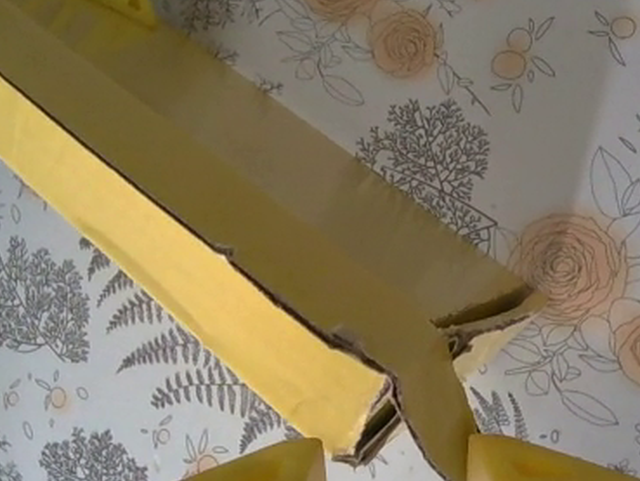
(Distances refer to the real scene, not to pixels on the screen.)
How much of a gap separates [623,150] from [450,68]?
71 mm

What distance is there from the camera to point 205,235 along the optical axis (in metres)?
0.119

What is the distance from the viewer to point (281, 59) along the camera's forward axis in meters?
0.283

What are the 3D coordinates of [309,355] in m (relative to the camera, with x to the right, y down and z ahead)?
(-0.001, 0.018, 0.111)

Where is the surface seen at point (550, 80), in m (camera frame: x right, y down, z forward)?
(0.085, -0.059, 0.239)

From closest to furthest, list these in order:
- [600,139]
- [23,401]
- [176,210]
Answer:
[176,210] → [600,139] → [23,401]

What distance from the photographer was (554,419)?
9.24 inches

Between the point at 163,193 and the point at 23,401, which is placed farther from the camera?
the point at 23,401

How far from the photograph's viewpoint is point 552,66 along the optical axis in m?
0.239

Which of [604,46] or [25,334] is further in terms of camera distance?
[25,334]

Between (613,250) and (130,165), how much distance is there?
17.1 centimetres

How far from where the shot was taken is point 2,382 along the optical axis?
1.092ft

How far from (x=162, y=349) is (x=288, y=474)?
230 millimetres

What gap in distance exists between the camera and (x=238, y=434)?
28.4cm

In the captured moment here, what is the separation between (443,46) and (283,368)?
17.8 cm

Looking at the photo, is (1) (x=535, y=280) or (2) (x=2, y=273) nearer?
(1) (x=535, y=280)

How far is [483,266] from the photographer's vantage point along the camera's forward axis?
23.7cm

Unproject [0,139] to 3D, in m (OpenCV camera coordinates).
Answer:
(-0.067, -0.021, 0.148)

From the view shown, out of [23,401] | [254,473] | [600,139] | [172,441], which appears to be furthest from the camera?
[23,401]

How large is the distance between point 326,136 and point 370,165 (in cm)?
2.2

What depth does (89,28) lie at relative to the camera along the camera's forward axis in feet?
0.737

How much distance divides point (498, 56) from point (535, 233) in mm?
68

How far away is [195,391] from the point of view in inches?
11.50
